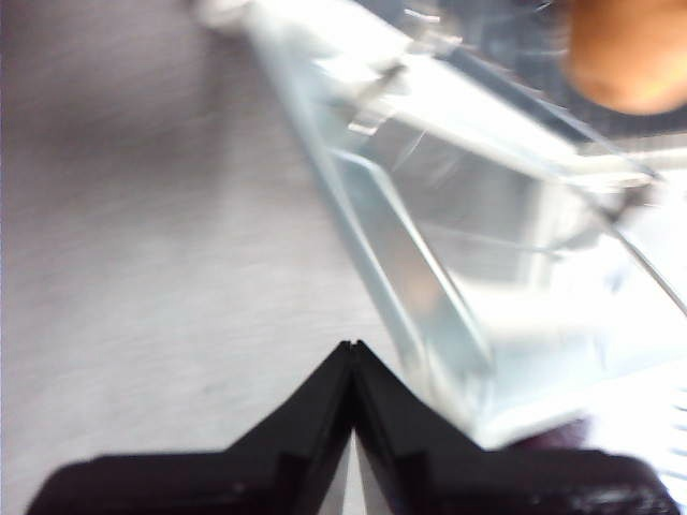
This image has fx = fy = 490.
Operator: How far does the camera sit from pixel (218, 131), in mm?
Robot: 216 millimetres.
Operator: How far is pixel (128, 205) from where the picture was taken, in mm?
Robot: 191 millimetres.
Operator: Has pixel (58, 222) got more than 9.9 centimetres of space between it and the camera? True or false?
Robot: True.
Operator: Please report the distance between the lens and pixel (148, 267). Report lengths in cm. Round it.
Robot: 20 centimetres.
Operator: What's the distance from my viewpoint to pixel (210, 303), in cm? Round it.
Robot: 22 centimetres.
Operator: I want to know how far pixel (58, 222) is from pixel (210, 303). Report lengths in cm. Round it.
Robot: 7 centimetres.
